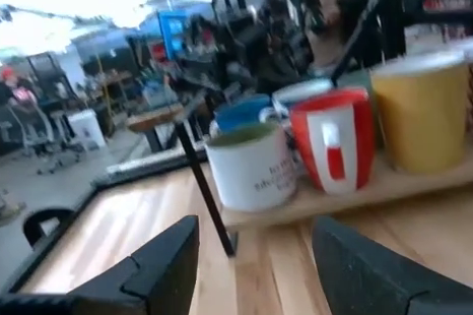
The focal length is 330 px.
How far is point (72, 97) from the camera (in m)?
4.93
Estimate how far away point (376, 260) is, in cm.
7.3
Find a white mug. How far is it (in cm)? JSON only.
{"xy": [250, 156], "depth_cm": 36.5}
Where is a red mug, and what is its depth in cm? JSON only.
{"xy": [333, 129], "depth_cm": 32.9}
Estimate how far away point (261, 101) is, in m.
0.48
